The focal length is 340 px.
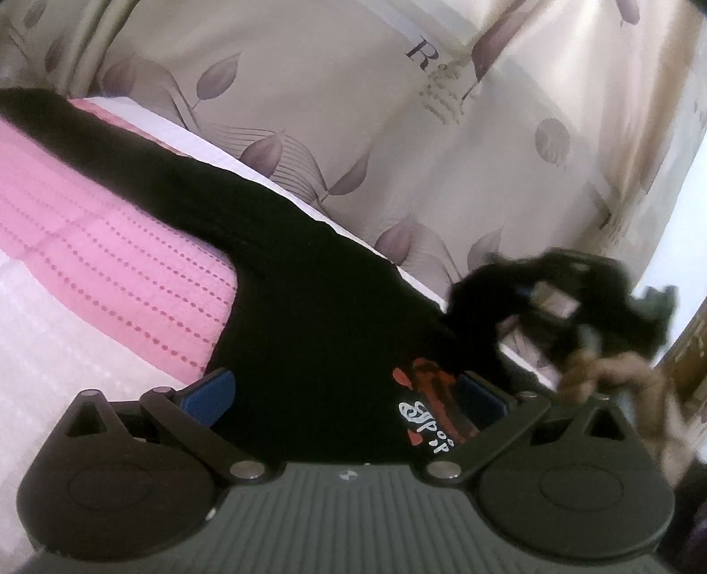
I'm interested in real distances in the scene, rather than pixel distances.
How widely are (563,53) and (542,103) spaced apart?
117 millimetres

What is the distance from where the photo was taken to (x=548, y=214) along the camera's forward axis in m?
0.510

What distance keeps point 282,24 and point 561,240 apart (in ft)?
1.964

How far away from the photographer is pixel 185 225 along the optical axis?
22.2 cm

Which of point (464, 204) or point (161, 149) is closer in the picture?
point (161, 149)

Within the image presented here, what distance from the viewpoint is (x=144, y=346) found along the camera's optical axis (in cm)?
12.5

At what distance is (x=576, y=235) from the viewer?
1.725 ft

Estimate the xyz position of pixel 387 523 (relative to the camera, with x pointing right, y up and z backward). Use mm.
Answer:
(6, -39, -45)

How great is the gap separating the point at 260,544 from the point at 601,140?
0.698 meters

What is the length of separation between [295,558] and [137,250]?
0.188m

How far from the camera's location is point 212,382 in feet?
0.370

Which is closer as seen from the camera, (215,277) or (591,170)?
(215,277)

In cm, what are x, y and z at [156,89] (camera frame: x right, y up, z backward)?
(-30.9, 31.5, -38.9)

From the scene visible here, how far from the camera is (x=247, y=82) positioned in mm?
412

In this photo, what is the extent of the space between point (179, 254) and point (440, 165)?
409 millimetres

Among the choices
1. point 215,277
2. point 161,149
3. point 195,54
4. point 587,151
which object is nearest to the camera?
point 215,277

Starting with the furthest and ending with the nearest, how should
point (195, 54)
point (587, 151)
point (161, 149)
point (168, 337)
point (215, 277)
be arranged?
point (587, 151), point (195, 54), point (161, 149), point (215, 277), point (168, 337)

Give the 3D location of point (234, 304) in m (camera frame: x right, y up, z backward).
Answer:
(-0.072, -0.011, -0.193)

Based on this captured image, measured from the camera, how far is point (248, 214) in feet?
0.962

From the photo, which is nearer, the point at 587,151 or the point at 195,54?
the point at 195,54

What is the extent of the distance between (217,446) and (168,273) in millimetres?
138

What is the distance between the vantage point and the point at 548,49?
37.3 cm

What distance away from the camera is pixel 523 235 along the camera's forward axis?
529 mm
